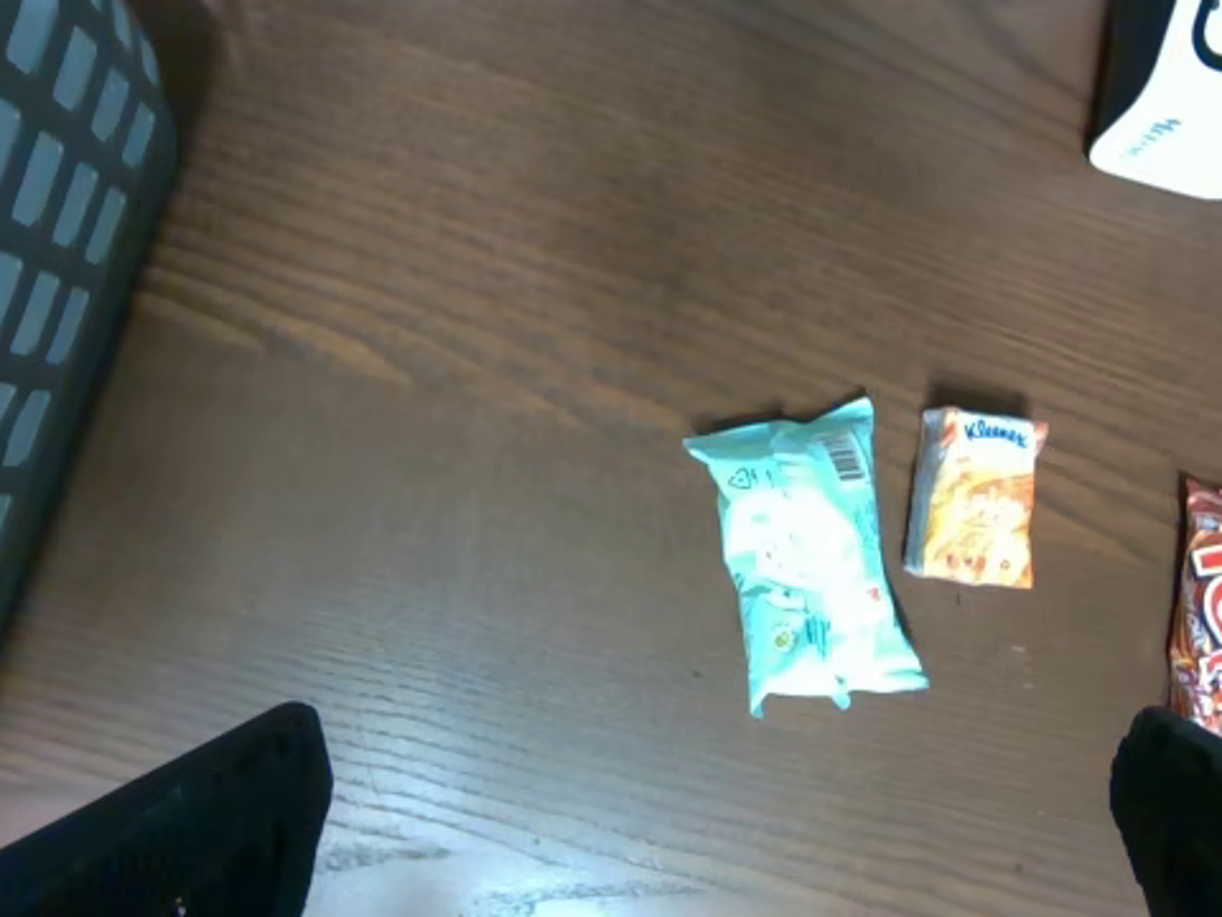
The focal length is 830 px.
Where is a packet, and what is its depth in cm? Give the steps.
Pixel: (968, 546)
Edge pixels: (966, 581), (988, 417)
Apparent span = √((988 - 966)² + (581 - 417)²) = 165 px
Physical span ≈ 7.0 cm
Depth = focal length · physical span / apparent span = 830 · 7.0 / 165 = 35.2 cm
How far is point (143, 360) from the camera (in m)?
0.325
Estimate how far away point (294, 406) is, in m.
0.335
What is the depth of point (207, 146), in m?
0.334
